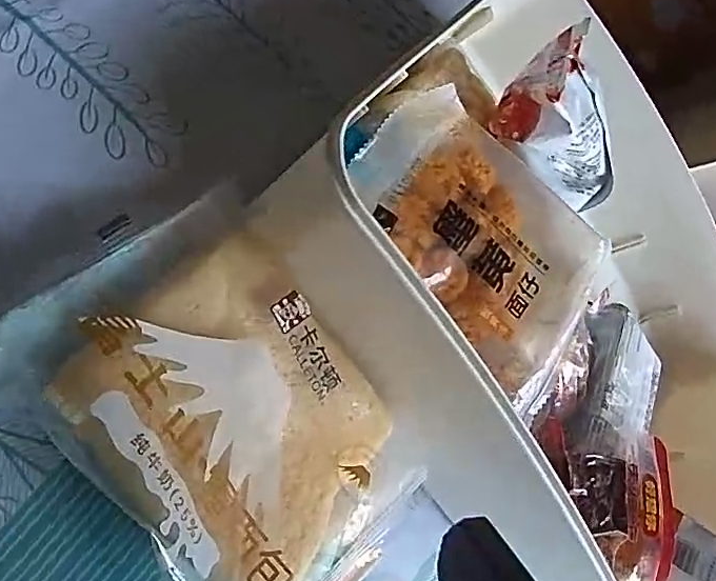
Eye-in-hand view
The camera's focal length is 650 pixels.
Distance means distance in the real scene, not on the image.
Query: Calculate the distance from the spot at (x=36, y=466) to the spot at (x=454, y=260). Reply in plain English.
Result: Roughly 0.167 m in a straight line.
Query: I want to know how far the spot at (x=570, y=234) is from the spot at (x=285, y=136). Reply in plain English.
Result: I get 0.126 m.
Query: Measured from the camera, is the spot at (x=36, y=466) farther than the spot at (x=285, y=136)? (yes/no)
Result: No.
